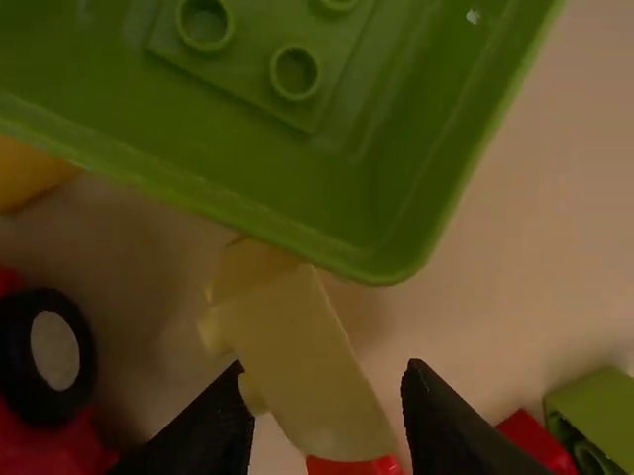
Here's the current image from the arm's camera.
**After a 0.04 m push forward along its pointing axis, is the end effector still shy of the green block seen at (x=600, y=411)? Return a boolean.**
False

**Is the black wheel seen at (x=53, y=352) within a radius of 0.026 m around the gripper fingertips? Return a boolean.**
False

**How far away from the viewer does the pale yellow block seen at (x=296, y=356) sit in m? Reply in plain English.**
It's 0.068 m away.

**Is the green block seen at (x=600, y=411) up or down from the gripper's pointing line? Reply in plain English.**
It's down in the gripper's frame.

